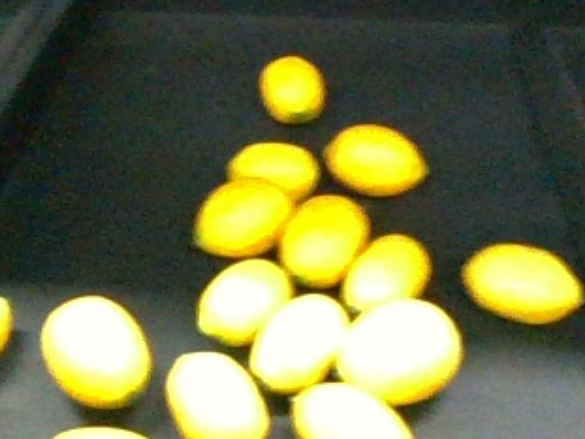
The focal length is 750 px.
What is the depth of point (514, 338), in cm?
54.5
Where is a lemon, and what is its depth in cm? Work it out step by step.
Position in the image: (521, 283)
Endpoints: (463, 283), (580, 283)
Size in pixels = 580 - 463 = 117 px
Actual size ≈ 8.5 cm
Depth = focal length · actual size / size in pixels = 750 · 8.5 / 117 = 54.5 cm
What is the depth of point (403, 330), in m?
0.499
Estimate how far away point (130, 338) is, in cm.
51.2
